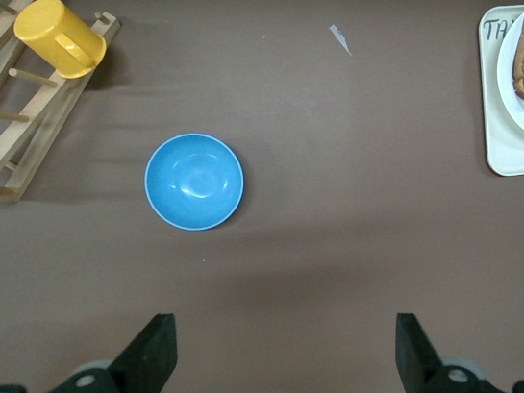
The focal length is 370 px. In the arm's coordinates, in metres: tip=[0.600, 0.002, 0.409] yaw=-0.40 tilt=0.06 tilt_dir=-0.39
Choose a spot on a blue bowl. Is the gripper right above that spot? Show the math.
Blue bowl: pixel (193, 172)
Spot straight below the gripper: (288, 198)
Gap right in the picture ≈ -0.139 m
Gap up in the picture ≈ 0.044 m
Picture right, in the arm's axes = (cos(yaw), sin(yaw)) = (cos(-0.40), sin(-0.40)) = (0.921, -0.389)
Picture up, in the arm's axes = (-sin(yaw), cos(yaw)) = (0.389, 0.921)
Move = gap right × picture right + gap up × picture up = -0.139 × (0.921, -0.389) + 0.044 × (0.389, 0.921) = (-0.111, 0.095) m
New position = tip + move = (0.600, 0.002) + (-0.111, 0.095) = (0.489, 0.097) m
Length of the move = √((-0.111)² + 0.095²) = 0.146 m
Lined up (within 0.02 m)? 0.146 ≥ 0.02, so no
